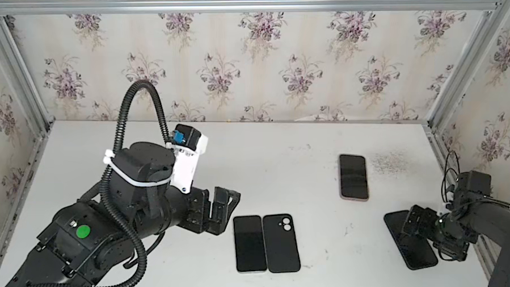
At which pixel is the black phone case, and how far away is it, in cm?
(282, 246), 97.9 cm
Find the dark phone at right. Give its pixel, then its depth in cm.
(351, 167), 114.0 cm
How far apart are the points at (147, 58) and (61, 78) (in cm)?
26.1
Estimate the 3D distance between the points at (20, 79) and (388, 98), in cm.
104.8
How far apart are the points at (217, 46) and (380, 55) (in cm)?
45.0
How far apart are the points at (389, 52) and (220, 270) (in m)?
0.742
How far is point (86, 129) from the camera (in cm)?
124.6
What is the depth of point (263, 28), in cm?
109.1
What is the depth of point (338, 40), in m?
1.112
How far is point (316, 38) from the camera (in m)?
1.108
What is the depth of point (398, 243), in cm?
98.0
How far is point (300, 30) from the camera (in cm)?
109.0
